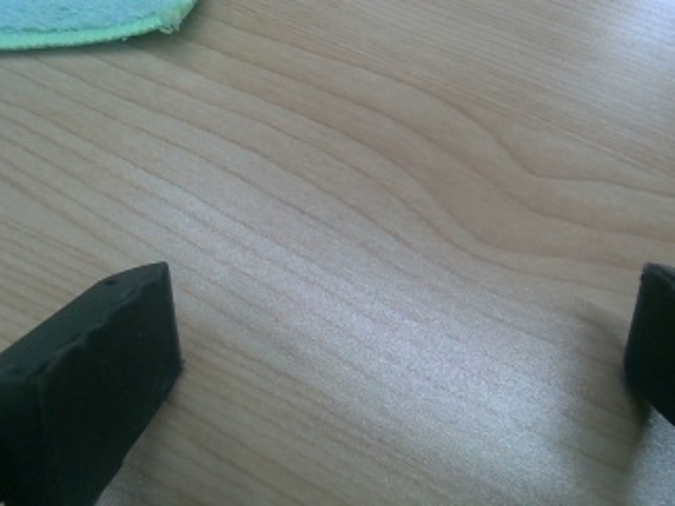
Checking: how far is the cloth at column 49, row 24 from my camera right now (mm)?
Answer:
About 143 mm
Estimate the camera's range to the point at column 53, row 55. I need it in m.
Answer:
About 0.142 m
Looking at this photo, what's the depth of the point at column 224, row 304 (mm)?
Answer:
About 104 mm
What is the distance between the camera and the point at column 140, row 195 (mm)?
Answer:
About 118 mm
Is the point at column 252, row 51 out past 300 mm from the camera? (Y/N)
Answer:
N
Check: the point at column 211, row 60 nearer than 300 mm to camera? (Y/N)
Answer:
Y
